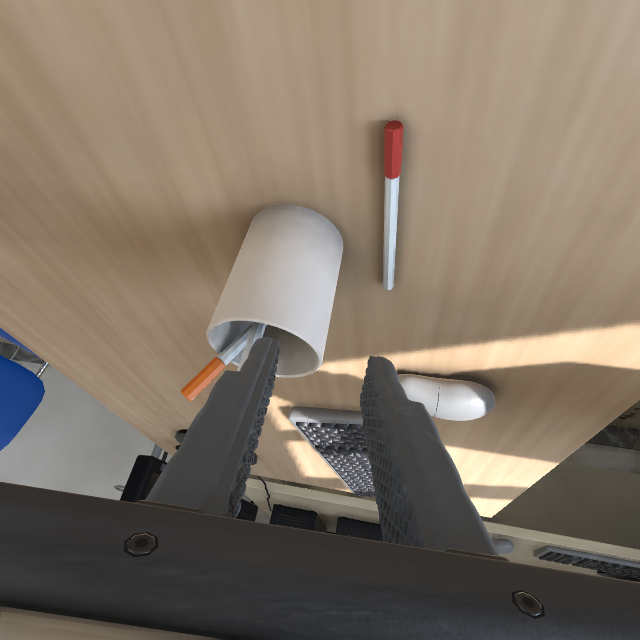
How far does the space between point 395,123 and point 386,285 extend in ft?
0.45

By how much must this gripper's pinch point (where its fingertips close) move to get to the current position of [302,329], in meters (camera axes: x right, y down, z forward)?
(-0.011, -0.018, 0.054)

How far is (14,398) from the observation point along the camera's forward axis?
4.672 feet

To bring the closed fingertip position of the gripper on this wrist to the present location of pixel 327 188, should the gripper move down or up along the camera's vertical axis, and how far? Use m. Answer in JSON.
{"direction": "up", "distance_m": 0.109}

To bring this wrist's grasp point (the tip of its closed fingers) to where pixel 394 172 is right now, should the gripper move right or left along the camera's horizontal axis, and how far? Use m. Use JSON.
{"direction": "right", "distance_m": 0.042}

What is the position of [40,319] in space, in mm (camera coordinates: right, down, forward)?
(-346, -1, 551)

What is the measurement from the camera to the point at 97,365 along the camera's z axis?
0.65m

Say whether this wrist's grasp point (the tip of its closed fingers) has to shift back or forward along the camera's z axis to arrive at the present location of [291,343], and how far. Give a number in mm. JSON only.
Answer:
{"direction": "forward", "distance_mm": 118}

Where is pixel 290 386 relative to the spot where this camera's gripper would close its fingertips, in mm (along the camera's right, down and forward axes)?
(-39, 62, 370)

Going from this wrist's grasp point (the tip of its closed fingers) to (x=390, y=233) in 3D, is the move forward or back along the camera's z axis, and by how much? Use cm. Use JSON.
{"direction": "forward", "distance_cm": 9.0}

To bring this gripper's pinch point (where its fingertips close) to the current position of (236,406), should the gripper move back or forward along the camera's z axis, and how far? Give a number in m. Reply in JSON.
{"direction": "back", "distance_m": 0.074}

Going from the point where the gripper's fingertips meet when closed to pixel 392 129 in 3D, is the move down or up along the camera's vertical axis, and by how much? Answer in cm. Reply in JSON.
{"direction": "up", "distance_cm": 12.3}

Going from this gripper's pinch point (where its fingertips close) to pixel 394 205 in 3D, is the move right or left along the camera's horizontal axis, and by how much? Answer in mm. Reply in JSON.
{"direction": "right", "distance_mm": 46}

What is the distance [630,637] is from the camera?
65mm

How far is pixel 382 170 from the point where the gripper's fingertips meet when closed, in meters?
0.13

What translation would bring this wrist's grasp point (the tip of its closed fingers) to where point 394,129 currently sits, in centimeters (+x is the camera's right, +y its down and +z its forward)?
(3.9, -12.3, 2.5)

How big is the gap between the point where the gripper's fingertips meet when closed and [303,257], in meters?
0.10

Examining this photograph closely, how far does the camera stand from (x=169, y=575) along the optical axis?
6.1 cm
